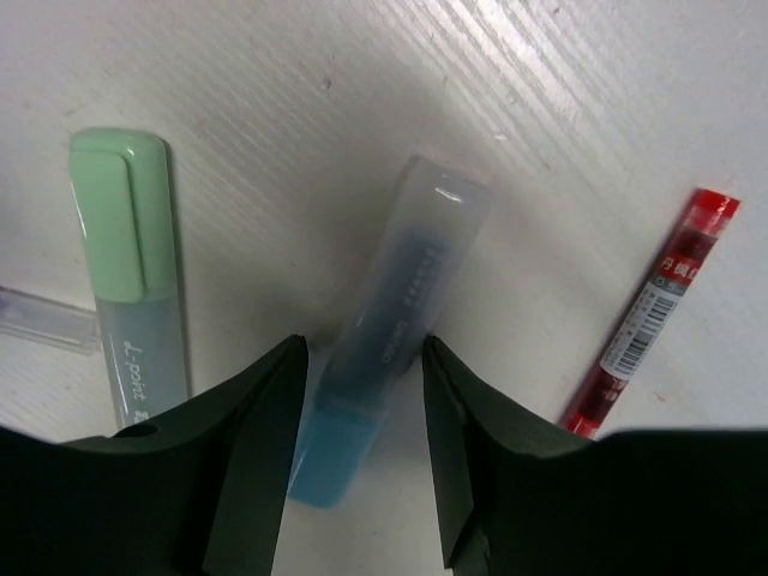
What distance is the pale green marker at <126, 276> from the camera at? No need to be exact. 13 cm
Work out how far the blue marker at <390, 325> is from the pale green marker at <126, 276>. No need to be exact. 8 cm
